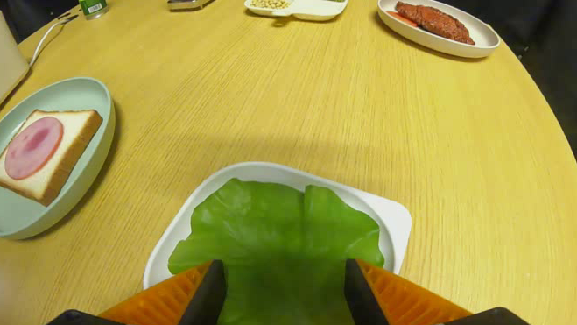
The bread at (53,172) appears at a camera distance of 0.189 metres.
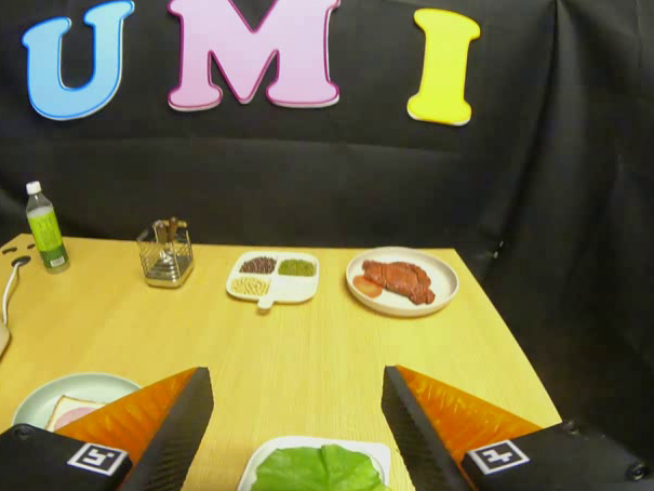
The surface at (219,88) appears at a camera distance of 0.645 metres.
